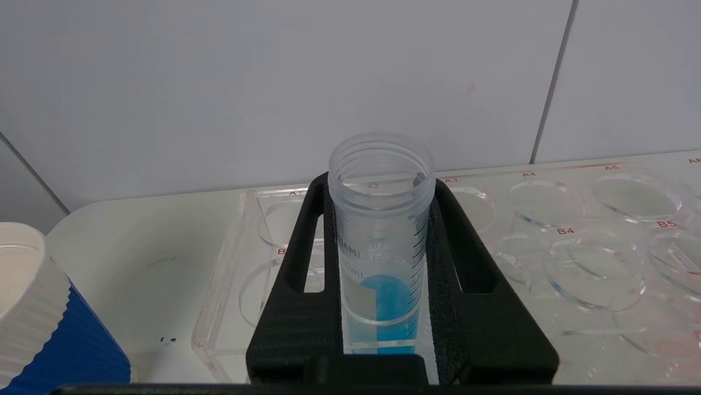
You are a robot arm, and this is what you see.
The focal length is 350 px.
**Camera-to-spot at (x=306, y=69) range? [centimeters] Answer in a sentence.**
The estimated depth of the spot at (x=306, y=69) from the camera is 23.8 cm.

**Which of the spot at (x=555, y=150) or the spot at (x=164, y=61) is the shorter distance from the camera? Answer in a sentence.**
Between the spot at (x=555, y=150) and the spot at (x=164, y=61), the lens is nearest to the spot at (x=164, y=61).

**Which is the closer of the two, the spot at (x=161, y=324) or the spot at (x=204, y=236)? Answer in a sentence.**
Of the spot at (x=161, y=324) and the spot at (x=204, y=236), the camera is closer to the spot at (x=161, y=324).

